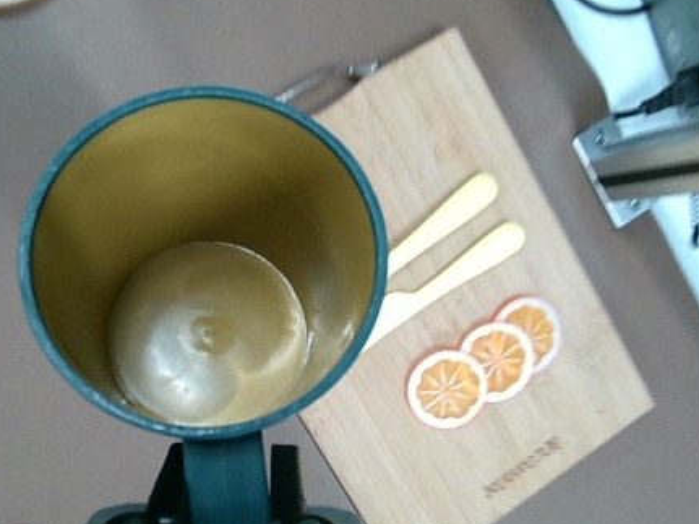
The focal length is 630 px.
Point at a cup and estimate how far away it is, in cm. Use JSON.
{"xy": [205, 240], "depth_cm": 22.4}
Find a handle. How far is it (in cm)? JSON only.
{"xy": [479, 192], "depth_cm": 44.8}
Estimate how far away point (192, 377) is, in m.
0.205
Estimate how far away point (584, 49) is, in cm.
49.6
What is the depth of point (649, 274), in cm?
49.5
